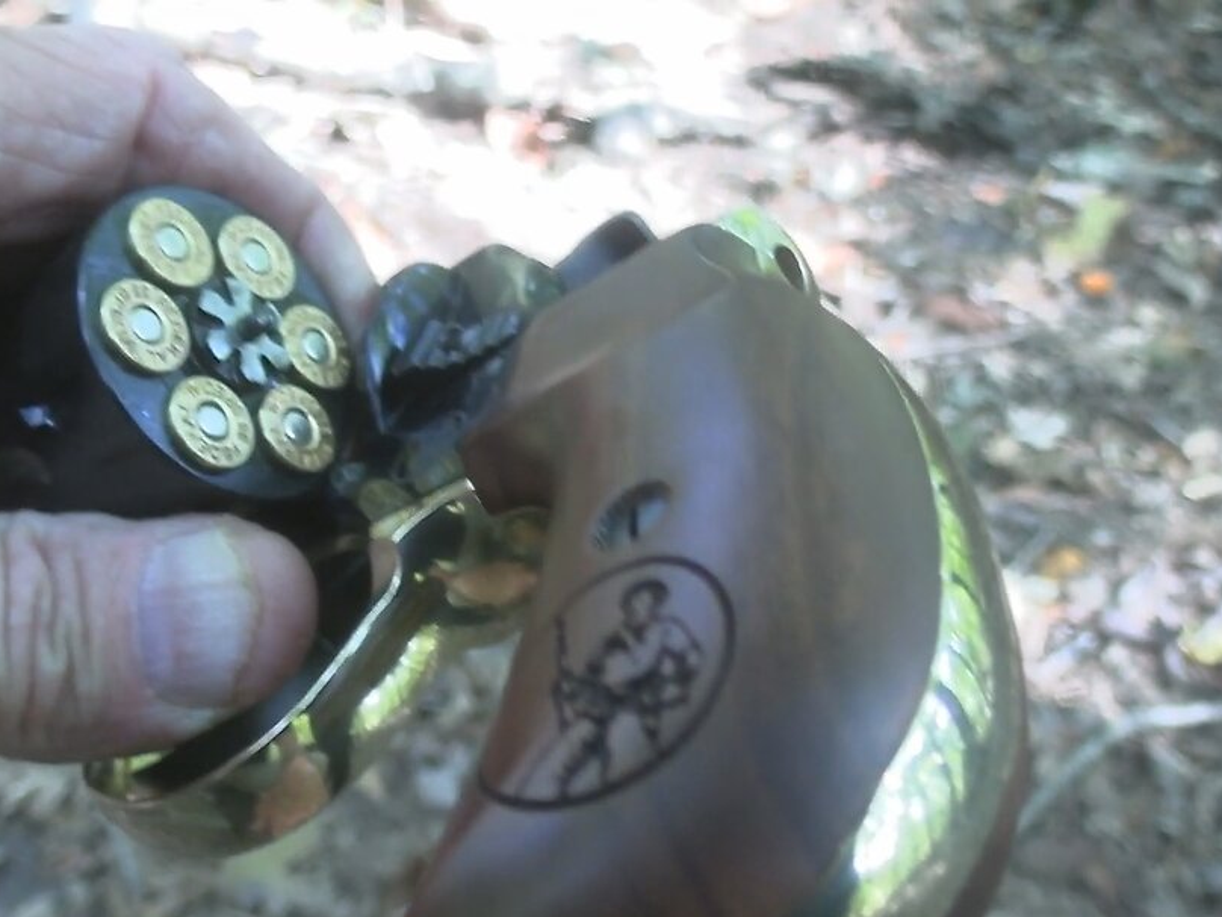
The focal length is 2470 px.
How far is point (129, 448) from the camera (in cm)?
29.9
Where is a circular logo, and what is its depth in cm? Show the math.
Location: (617, 684)
Edge pixels: (516, 805), (708, 572)
Apparent span = √((708 − 516)² + (805 − 572)²) = 302 px
Actual span ≈ 2.9 cm
Distance = focal length × actual span ÷ apparent span = 2470 × 2.9 ÷ 302 = 23.7 cm
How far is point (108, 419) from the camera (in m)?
0.299
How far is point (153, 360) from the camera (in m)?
0.300
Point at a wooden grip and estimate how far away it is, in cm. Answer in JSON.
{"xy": [672, 663], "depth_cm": 23.9}
